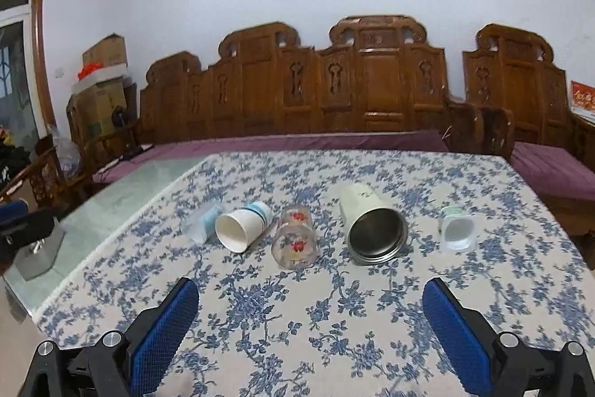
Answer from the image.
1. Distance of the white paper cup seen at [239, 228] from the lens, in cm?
Approximately 43.1 centimetres
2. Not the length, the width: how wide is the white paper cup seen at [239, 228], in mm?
Approximately 59 millimetres
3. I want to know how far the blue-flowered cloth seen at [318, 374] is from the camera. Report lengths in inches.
Approximately 9.9 inches
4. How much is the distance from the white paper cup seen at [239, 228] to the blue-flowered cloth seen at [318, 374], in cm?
Approximately 25.9 centimetres
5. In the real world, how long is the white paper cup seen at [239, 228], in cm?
Approximately 10.2 centimetres
